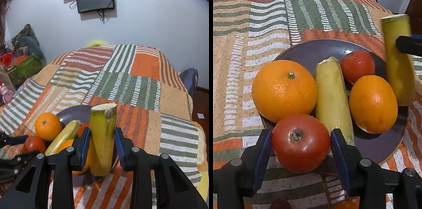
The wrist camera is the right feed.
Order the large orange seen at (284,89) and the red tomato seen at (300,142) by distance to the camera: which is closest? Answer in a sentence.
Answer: Between the red tomato seen at (300,142) and the large orange seen at (284,89), the nearer to the camera turns out to be the red tomato.
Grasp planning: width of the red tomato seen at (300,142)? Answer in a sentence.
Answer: Side to side, the width of the red tomato seen at (300,142) is about 4.4 cm.
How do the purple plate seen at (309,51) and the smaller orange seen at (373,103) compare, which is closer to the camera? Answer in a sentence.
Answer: Comparing the purple plate seen at (309,51) with the smaller orange seen at (373,103), the nearer to the camera is the smaller orange.
